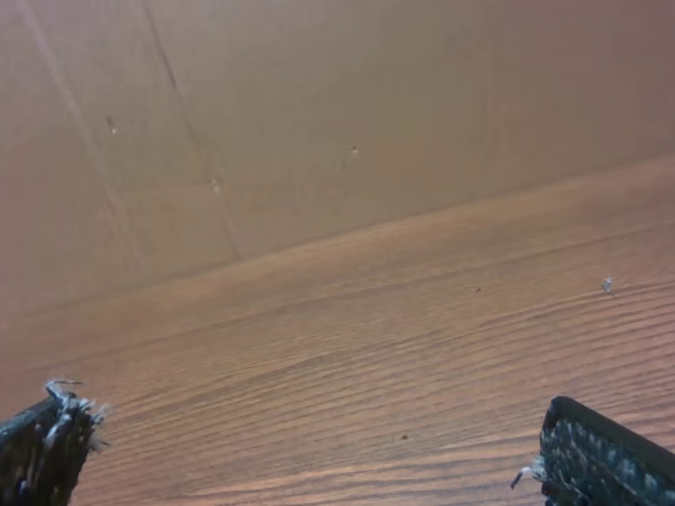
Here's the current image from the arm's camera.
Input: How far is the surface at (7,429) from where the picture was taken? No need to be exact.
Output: 72mm
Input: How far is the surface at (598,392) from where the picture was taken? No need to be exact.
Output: 303mm
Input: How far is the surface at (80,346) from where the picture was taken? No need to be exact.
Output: 551mm
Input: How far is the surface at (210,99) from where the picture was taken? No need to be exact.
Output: 563mm
